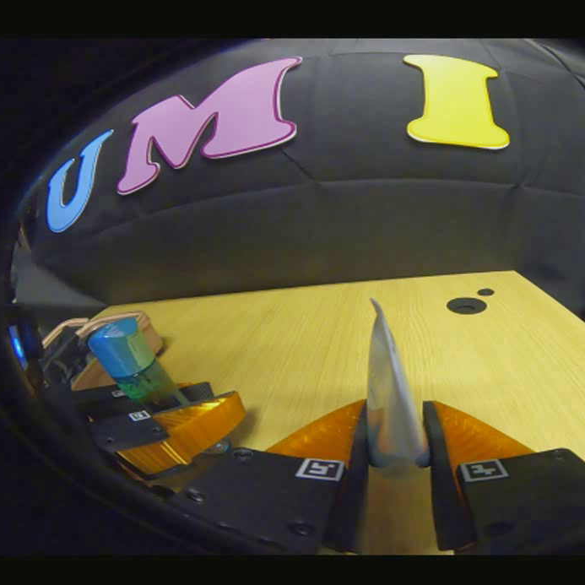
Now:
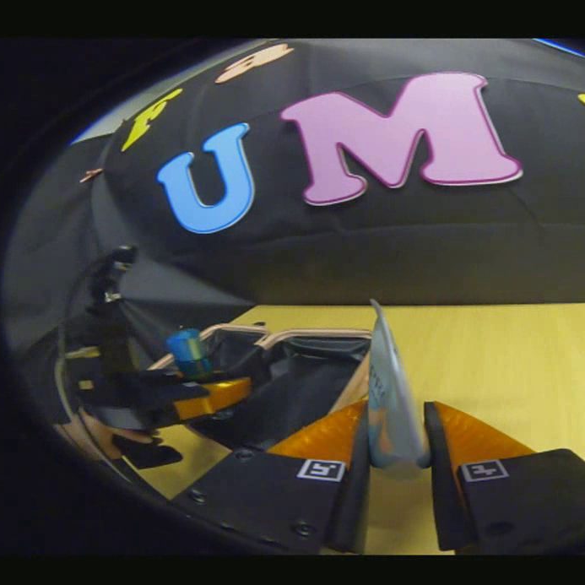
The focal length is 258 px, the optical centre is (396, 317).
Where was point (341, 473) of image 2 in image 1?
on the gripper
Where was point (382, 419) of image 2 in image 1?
on the gripper
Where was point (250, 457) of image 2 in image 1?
on the gripper
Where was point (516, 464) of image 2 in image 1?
on the gripper
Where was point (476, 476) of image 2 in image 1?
on the gripper
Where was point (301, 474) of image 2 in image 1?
on the gripper
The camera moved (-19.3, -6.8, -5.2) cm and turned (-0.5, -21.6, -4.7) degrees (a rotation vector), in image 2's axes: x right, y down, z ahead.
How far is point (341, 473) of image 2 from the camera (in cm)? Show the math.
Same point in image 1: it moves with the camera, so can't triangulate
Depth by eye ~ 6.5 cm
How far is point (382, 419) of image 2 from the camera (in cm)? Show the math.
Same point in image 1: it moves with the camera, so can't triangulate
Depth by eye ~ 10.6 cm
